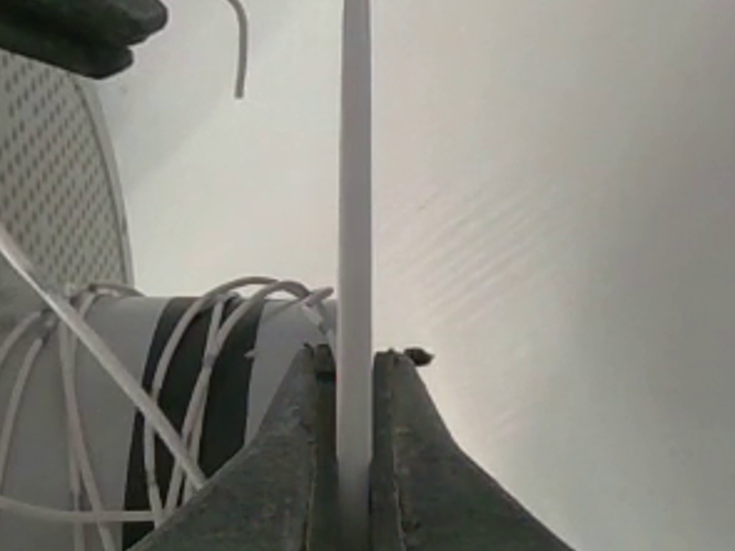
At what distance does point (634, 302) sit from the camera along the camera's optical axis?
0.997 feet

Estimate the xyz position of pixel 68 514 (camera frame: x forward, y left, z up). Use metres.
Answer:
(0.168, 0.047, -0.037)

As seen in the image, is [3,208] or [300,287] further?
[300,287]

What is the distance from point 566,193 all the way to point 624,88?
35 mm

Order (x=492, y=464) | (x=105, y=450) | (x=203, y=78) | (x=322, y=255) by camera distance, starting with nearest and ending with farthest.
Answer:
(x=105, y=450) < (x=492, y=464) < (x=322, y=255) < (x=203, y=78)

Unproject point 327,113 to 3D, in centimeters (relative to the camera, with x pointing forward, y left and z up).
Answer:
(40.0, 1.5, 6.0)

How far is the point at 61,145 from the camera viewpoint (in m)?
0.20

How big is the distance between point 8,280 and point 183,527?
0.332 ft

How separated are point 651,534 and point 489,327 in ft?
0.27

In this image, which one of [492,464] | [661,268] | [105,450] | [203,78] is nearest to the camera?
[105,450]

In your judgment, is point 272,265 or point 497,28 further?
point 272,265

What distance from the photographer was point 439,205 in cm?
35.8

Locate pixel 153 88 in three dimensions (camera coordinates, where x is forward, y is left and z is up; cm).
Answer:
(48.1, 9.6, 8.4)

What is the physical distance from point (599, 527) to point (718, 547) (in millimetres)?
36

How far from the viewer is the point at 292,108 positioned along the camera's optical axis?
41.4 cm

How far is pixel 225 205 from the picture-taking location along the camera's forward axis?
436mm

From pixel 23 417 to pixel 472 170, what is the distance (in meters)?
0.21

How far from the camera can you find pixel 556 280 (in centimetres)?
32.2

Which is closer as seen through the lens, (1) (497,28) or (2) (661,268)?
(2) (661,268)

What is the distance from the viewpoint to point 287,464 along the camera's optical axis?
0.332 ft

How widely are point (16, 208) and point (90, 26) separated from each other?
0.04 metres

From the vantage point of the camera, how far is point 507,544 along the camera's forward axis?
84mm

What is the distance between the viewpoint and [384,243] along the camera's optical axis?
37.4 cm
